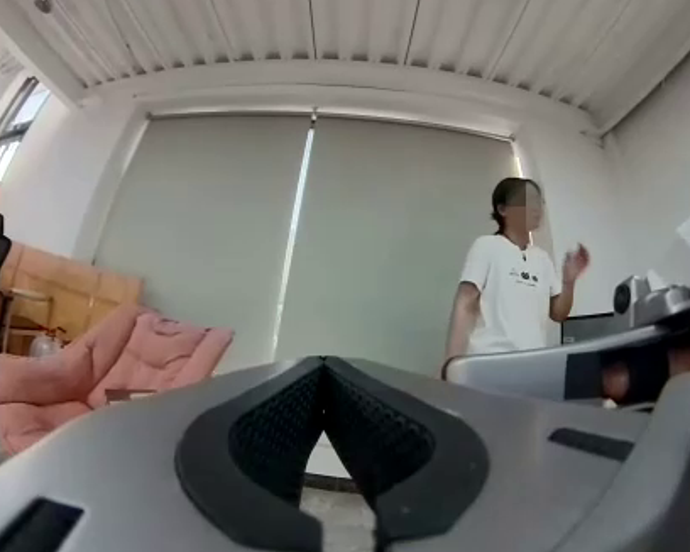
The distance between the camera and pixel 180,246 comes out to 1.60 meters.
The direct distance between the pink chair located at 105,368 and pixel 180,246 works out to 1.05 meters.
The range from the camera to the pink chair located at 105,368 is 0.77 meters.
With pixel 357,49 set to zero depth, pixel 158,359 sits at -0.61 meters.
